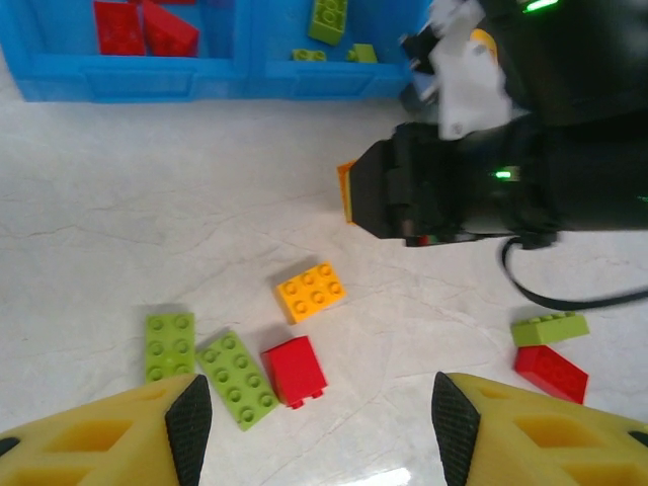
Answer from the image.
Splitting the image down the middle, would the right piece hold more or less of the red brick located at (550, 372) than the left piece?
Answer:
more
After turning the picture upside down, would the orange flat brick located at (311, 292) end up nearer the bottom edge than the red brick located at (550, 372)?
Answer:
yes
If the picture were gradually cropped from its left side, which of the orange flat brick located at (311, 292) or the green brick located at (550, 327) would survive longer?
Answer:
the green brick
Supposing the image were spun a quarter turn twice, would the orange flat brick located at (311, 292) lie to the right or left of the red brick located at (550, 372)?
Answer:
right
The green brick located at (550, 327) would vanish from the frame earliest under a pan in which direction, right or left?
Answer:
left
